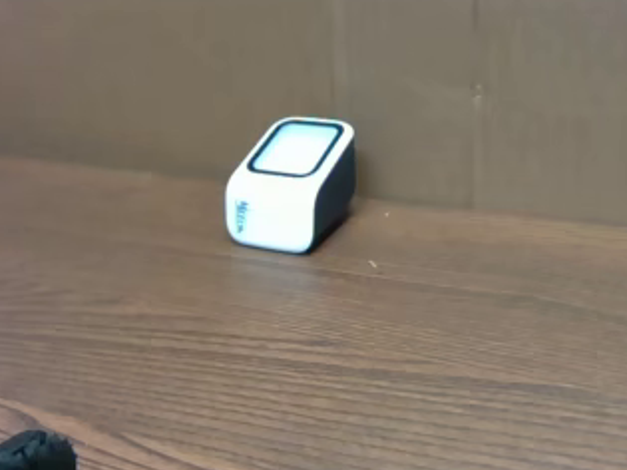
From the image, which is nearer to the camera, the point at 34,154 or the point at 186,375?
the point at 186,375

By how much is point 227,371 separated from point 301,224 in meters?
0.170

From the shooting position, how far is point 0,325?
0.511m

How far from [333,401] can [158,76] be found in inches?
20.21

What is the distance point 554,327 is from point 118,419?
0.289m

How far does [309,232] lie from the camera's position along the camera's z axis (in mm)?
561

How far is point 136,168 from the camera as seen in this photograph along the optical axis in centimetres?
85.8

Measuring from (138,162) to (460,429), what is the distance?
61.2cm

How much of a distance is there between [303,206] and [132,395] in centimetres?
21.0

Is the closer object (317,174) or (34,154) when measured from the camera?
(317,174)

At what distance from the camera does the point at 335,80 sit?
66.1cm

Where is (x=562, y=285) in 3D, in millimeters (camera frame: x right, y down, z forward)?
(197, 40, 491)

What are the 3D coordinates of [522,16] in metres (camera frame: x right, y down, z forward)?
(0.185, -0.193, 0.549)

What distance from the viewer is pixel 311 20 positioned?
2.123ft

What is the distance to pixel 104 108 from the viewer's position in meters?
0.845

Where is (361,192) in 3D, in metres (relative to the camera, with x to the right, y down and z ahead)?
(0.053, -0.046, 0.698)

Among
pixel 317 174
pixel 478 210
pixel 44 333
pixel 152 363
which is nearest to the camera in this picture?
pixel 152 363

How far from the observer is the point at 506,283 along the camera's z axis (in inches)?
19.63

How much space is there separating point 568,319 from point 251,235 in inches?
11.13

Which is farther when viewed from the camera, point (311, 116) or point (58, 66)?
point (58, 66)

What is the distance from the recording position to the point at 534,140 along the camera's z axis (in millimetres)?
587

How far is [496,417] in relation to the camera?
365mm

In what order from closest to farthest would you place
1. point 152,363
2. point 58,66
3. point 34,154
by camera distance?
point 152,363 < point 58,66 < point 34,154
